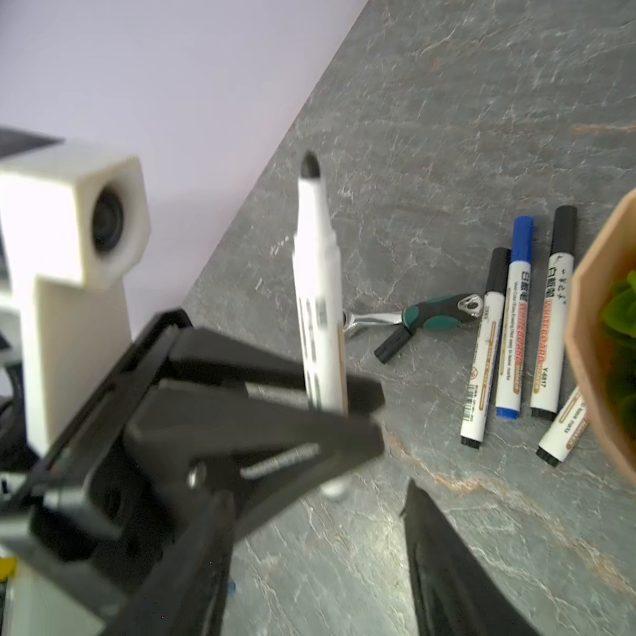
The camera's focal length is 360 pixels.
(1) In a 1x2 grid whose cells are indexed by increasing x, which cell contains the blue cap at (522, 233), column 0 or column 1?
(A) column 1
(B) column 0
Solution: A
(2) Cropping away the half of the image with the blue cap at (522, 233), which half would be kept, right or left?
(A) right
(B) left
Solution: B
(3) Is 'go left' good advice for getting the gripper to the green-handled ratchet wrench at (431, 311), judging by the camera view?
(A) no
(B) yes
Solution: A
